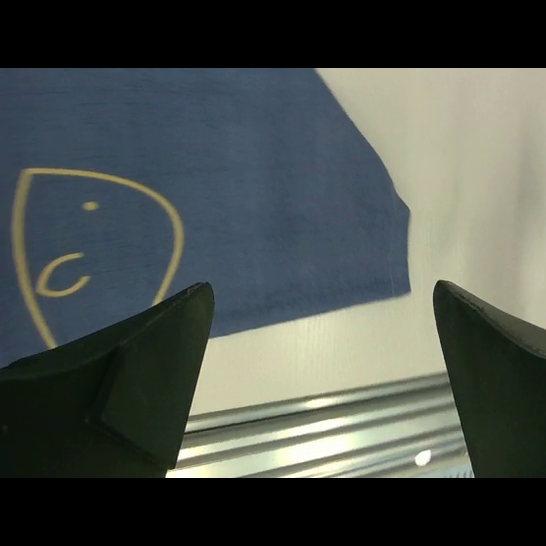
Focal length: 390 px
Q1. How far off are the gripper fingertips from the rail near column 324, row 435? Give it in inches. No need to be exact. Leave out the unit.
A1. 12

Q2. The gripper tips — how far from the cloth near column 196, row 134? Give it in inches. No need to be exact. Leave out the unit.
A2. 9

